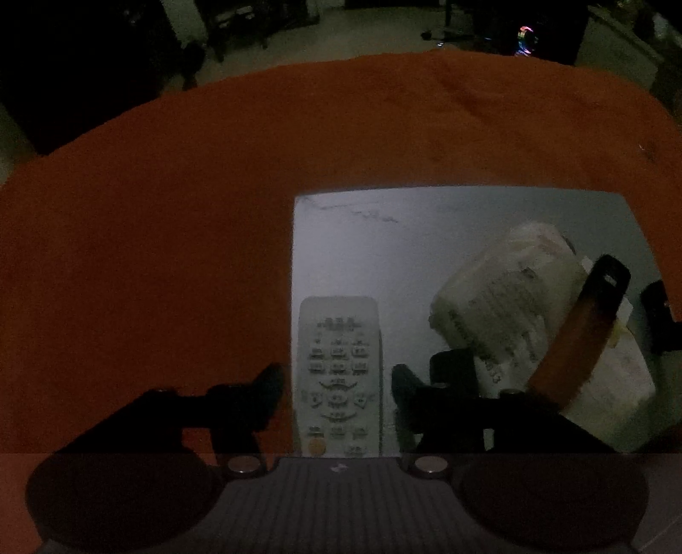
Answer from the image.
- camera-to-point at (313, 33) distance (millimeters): 2065
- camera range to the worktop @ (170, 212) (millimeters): 328
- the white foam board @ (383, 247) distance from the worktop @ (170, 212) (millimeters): 262
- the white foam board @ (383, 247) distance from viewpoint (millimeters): 218
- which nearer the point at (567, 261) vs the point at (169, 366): point at (567, 261)
